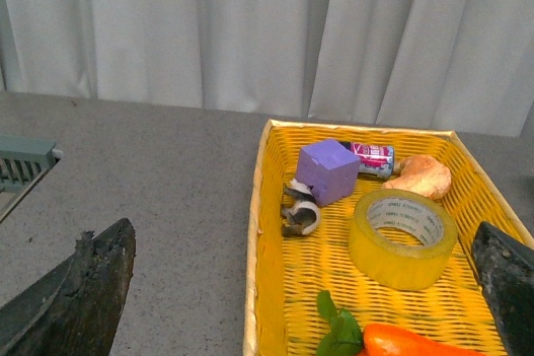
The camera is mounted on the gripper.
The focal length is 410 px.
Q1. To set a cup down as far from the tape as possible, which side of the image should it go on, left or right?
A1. left

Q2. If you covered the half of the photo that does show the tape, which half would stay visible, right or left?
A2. left

